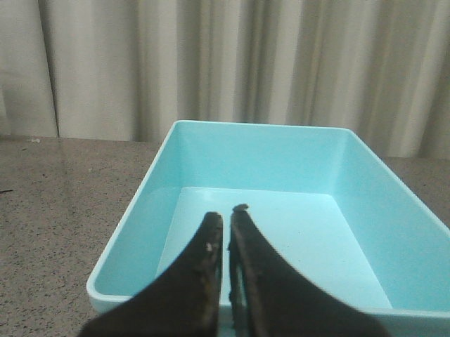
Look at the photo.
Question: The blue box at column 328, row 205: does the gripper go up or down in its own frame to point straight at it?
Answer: In the gripper's own frame, the vertical direction toward the blue box at column 328, row 205 is down.

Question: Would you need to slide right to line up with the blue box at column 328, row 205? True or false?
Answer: True

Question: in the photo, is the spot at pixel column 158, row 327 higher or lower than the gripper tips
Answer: In the photo, the spot at pixel column 158, row 327 appears lower than the gripper tips.

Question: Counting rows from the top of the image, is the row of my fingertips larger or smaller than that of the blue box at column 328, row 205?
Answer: The row number is larger for the fingertips.

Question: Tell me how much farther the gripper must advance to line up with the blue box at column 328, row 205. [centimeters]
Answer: Ignoring sideways offset, the blue box at column 328, row 205 is ahead of the fingertips along the tool axis by 31.9 cm.

